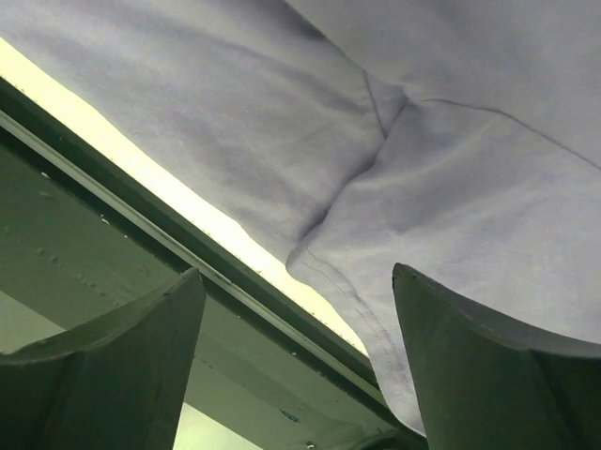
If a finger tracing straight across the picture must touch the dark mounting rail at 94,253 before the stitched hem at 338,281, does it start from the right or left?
Left.
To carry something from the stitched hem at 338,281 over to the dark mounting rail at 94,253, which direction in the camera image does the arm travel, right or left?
Left.
